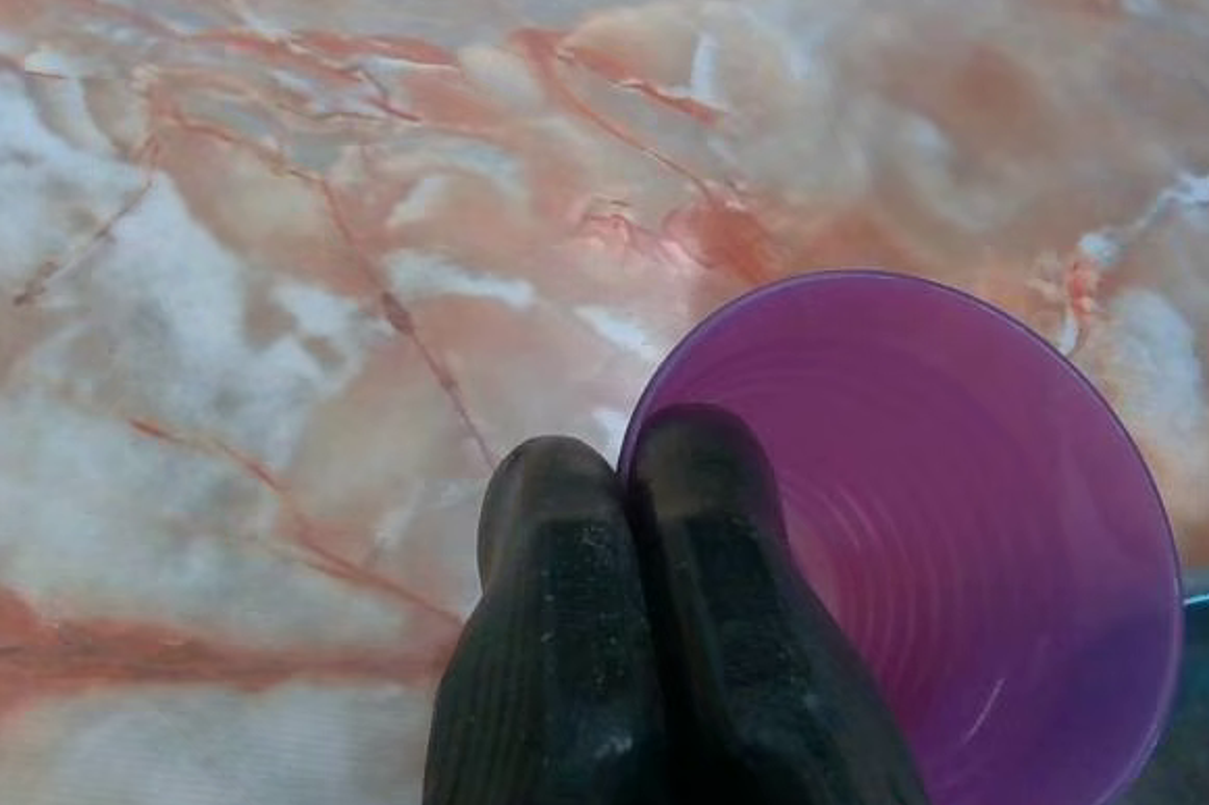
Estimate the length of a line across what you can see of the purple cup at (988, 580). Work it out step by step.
Physical size ≈ 7.4 cm
Edges: (743, 298), (1144, 760)
Size in the image = √((1144 − 743)² + (760 − 298)²) = 612 px
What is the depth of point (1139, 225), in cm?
27.1
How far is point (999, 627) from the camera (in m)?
0.129
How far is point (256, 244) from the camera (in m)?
0.208
